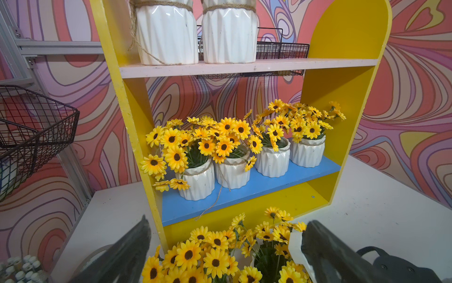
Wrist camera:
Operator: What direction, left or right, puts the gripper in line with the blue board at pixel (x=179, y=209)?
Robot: left
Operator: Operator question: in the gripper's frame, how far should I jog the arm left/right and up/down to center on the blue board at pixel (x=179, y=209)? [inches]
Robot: left 4 in, then down 8 in
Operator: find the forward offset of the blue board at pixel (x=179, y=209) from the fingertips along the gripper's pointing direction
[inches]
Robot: about 7 in
